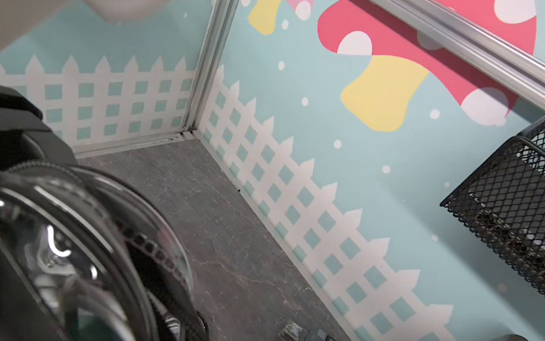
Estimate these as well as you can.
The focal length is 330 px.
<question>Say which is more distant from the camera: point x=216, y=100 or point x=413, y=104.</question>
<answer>point x=216, y=100</answer>
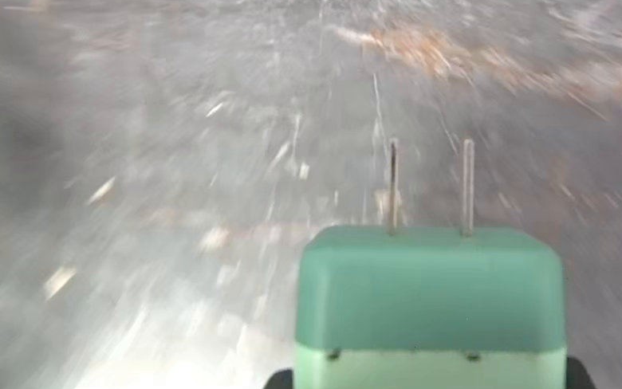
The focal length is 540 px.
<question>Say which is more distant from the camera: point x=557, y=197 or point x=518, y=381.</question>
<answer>point x=557, y=197</answer>
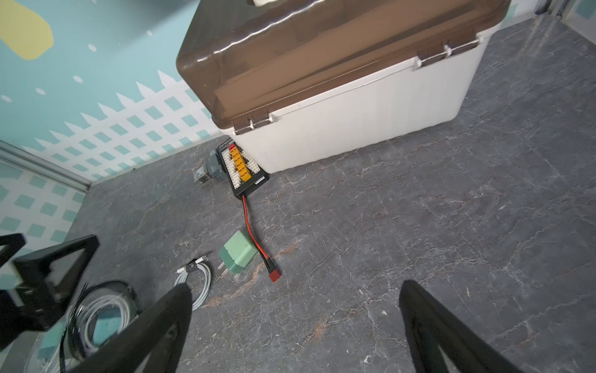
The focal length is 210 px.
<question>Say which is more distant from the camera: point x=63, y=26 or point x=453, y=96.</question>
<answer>point x=63, y=26</answer>
